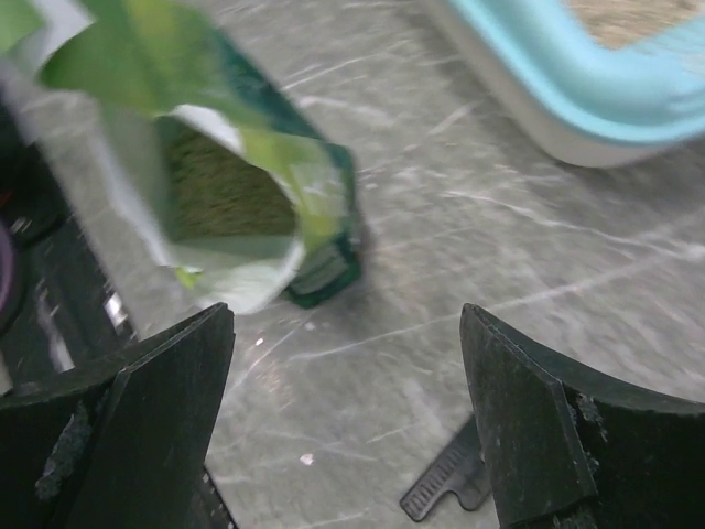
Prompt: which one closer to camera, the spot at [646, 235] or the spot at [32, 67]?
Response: The spot at [32, 67].

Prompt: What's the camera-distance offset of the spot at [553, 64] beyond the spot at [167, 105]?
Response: 128 mm.

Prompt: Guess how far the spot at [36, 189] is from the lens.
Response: 450 mm.

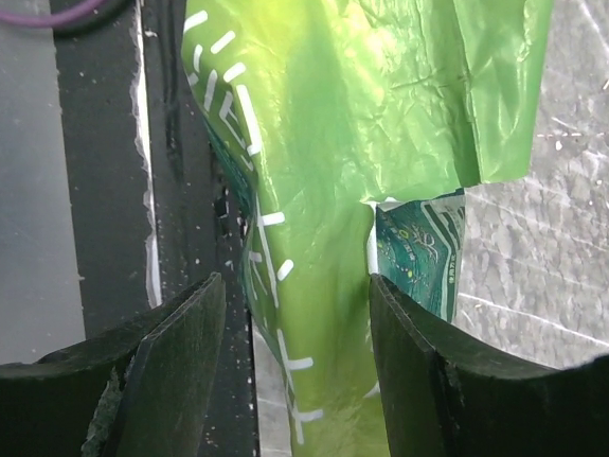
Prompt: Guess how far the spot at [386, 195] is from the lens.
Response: 151 mm.

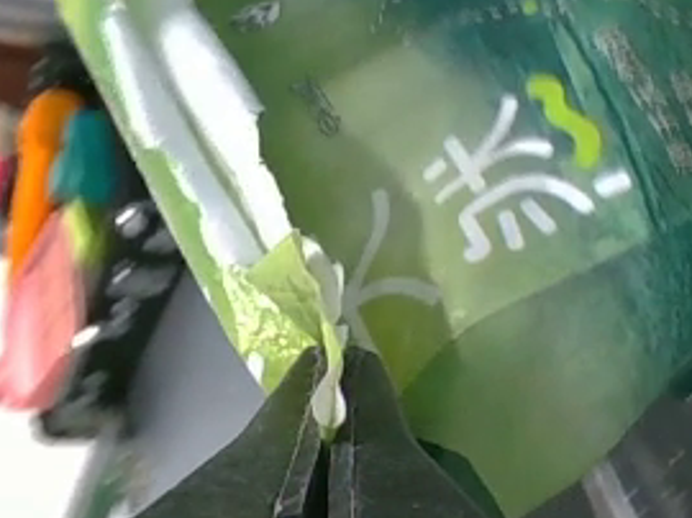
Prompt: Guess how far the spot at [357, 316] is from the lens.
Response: 155 mm.

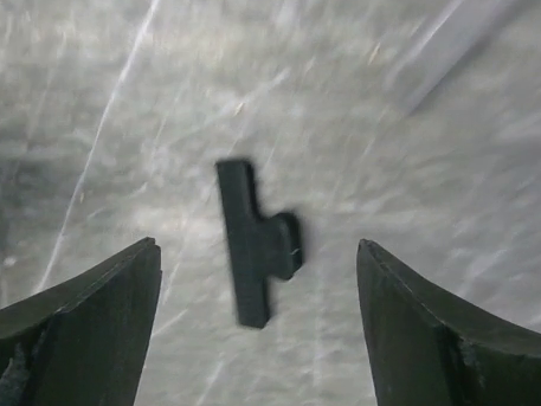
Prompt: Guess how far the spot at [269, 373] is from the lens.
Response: 291 mm.

